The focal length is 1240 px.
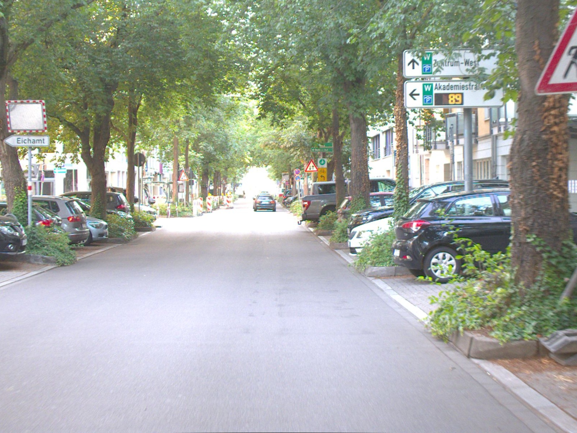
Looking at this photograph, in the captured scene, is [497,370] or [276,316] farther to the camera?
[276,316]

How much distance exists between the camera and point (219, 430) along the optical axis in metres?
7.98

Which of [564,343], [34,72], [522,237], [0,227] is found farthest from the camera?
[34,72]

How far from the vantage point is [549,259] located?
11.4 metres

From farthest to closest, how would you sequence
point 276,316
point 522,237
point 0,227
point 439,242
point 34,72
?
point 34,72 > point 0,227 > point 439,242 > point 276,316 > point 522,237

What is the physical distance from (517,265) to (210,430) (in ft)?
20.7

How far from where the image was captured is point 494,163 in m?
49.5

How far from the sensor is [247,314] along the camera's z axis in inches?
608

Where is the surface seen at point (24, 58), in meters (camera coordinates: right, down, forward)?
(-6.41, -3.80, 29.88)

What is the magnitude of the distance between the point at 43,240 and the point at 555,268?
18436 mm

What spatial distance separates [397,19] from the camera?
72.2ft

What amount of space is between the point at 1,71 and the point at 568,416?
86.6 feet

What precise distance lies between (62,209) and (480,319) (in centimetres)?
2324

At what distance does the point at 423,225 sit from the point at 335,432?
12889mm

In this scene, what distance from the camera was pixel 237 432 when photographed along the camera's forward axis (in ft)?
25.6

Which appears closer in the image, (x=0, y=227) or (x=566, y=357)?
(x=566, y=357)

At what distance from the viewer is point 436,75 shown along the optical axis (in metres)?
22.5

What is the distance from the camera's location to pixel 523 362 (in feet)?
35.6

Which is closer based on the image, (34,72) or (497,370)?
(497,370)

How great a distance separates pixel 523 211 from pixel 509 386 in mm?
2175

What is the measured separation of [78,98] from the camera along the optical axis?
133 feet

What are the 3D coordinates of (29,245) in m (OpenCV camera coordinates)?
(-5.48, 0.60, 26.11)

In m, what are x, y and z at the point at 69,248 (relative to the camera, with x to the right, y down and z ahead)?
(-5.02, 0.73, 28.27)
